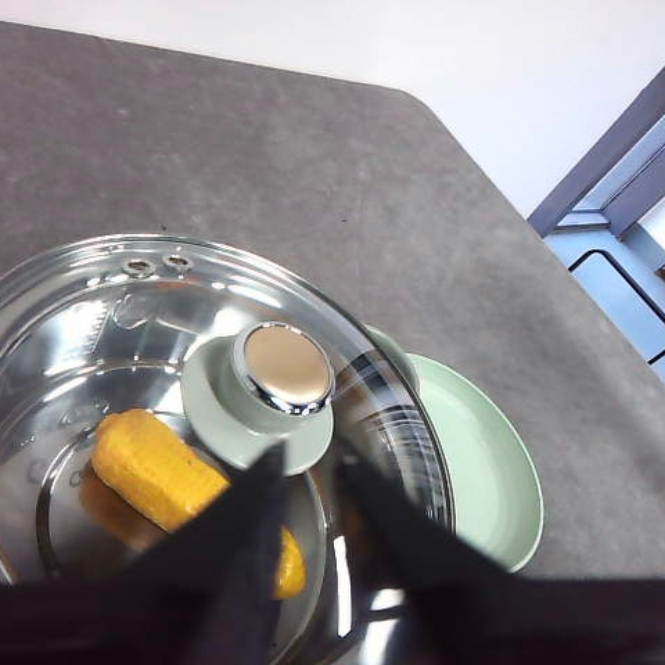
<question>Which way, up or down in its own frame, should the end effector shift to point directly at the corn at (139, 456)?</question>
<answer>Down.</answer>
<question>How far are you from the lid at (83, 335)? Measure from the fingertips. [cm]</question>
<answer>22.5 cm.</answer>
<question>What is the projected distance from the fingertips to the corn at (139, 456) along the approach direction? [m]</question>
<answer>0.160 m.</answer>
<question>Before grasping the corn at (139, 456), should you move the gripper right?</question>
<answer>No.</answer>
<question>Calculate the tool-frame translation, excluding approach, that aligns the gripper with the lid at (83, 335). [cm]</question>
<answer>11.7 cm left; 4.3 cm down.</answer>
